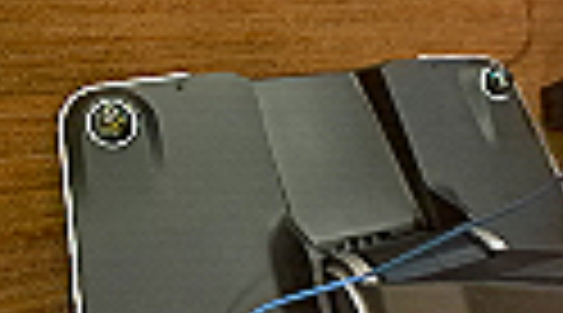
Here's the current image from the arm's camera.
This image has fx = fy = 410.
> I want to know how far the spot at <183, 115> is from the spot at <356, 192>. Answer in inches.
9.3 inches
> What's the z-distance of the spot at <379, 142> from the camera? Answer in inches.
22.6 inches
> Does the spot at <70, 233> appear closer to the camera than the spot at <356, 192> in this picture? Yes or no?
Yes
